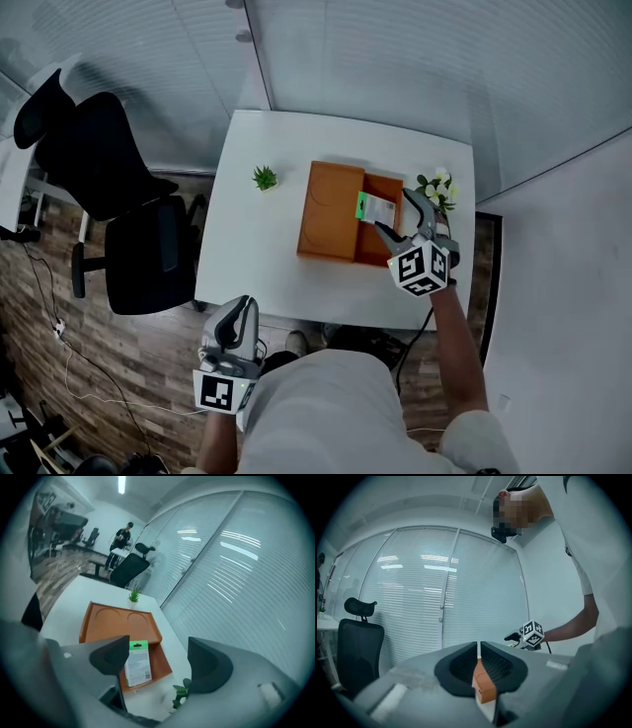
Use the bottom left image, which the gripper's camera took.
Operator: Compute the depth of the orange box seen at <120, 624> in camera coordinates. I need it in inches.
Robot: about 9.1 in
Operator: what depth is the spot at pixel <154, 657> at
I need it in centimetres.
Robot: about 26.3 cm
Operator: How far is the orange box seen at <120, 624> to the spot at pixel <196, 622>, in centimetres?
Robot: about 37.1 cm
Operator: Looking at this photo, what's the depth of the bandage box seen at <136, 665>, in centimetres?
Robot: about 16.2 cm
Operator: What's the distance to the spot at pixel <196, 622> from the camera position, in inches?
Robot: about 14.8 in
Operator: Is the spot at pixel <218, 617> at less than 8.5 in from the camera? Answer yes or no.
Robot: no
